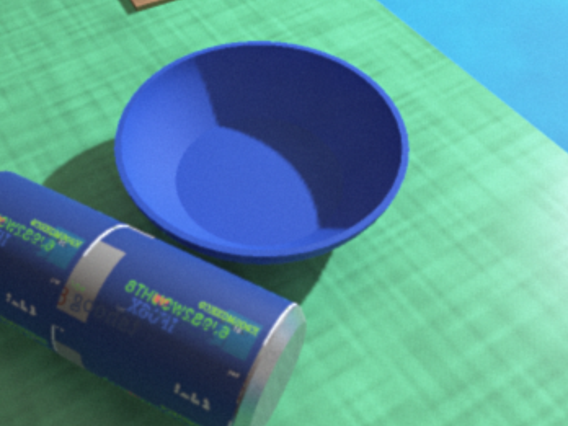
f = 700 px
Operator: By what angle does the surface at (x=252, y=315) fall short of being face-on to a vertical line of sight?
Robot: ~12°.
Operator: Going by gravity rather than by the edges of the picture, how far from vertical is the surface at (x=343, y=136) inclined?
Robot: ~50°.
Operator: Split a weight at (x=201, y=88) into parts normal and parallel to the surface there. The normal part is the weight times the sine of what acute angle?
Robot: ~39°.
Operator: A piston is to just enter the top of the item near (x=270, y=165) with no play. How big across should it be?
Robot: ~11.9 cm.
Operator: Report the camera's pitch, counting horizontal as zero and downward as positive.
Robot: ~52°.
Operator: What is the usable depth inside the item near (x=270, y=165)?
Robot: ~2.8 cm.
